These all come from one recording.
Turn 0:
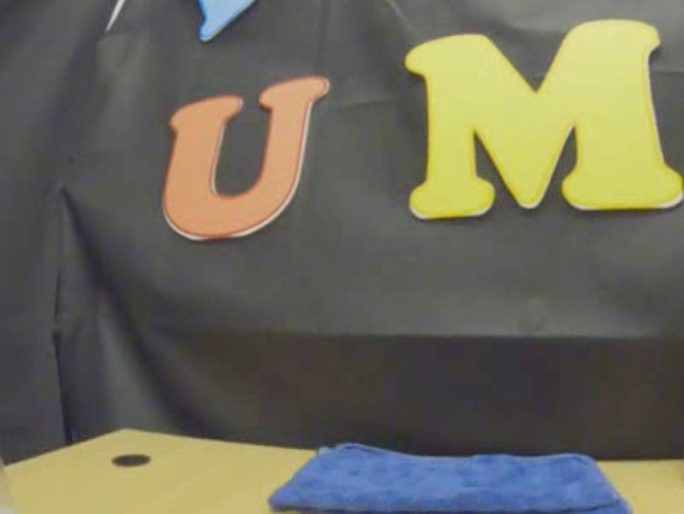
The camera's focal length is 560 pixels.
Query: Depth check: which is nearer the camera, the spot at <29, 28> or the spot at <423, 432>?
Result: spot at <423, 432>
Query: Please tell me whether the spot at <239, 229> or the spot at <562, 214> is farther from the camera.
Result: spot at <239, 229>
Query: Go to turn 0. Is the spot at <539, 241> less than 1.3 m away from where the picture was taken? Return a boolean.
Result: True
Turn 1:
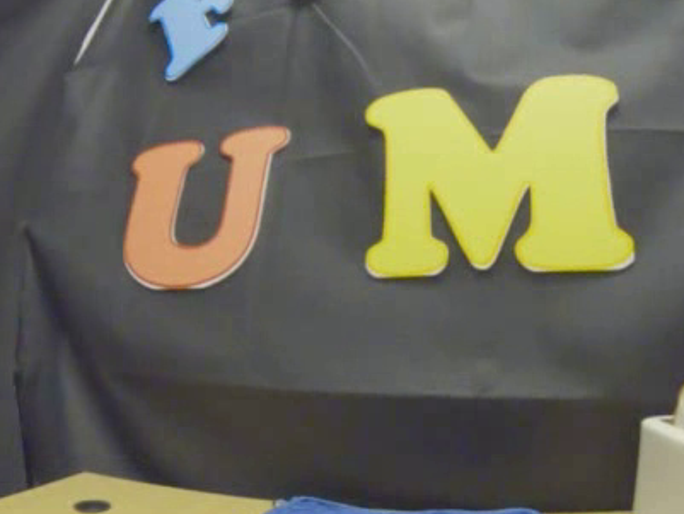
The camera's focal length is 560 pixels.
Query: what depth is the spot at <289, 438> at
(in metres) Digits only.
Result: 0.806
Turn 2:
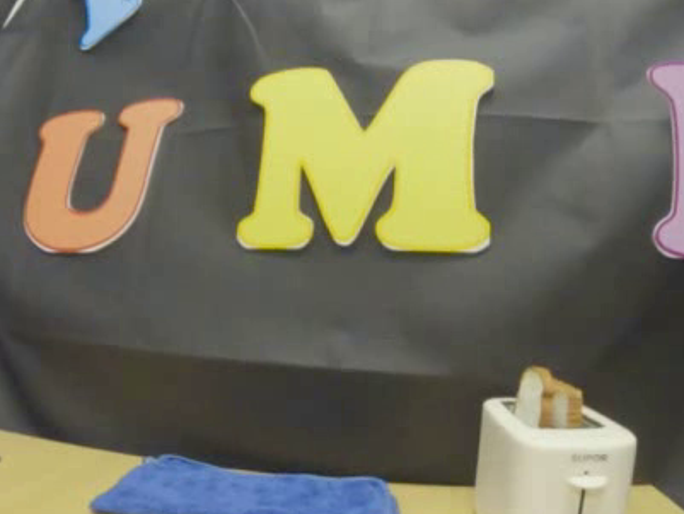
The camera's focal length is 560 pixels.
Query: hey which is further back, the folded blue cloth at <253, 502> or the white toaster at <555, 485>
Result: folded blue cloth
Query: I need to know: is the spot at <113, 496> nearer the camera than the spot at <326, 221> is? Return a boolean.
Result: True
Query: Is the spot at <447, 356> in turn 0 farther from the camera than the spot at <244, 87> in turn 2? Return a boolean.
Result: False
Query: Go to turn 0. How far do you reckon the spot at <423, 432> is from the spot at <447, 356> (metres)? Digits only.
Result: 0.137
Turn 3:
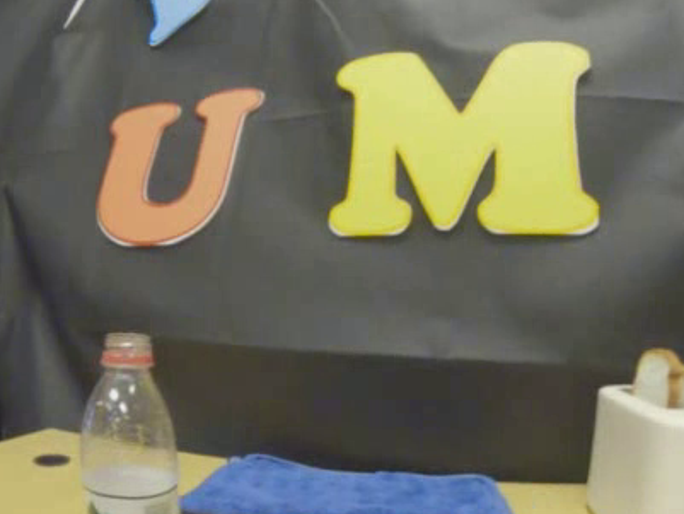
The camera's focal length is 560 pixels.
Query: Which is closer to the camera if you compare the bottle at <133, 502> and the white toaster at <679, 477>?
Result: bottle
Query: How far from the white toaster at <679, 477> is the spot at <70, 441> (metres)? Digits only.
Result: 0.987
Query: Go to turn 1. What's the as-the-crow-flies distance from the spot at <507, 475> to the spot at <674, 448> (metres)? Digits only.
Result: 0.270
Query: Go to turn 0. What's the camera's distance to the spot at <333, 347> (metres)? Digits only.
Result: 0.822
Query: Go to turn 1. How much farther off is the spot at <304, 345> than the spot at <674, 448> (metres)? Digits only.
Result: 0.356
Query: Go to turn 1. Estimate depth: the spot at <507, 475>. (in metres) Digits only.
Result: 0.673
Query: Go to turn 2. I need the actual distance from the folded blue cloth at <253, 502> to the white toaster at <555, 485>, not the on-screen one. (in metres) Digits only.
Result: 0.384
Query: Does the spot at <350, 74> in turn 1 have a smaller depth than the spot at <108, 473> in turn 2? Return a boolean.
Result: False
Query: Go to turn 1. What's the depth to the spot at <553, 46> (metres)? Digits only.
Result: 0.740
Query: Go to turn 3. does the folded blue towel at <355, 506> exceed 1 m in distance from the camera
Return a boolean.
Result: False
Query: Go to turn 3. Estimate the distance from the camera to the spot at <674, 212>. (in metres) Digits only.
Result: 0.595
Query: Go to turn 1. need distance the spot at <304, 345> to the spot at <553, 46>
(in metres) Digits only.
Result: 0.620
